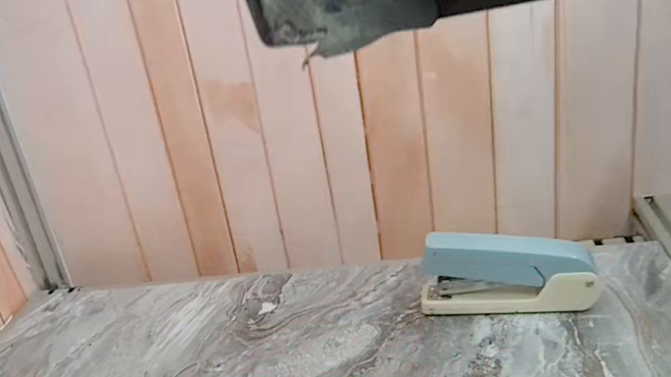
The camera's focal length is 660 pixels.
To tow the stapler toward the nearer side edge of the picture, do you pull it right?
Answer: Yes.
Would the stapler be on the left or right hand side of a person facing the camera head-on?
Answer: Left.
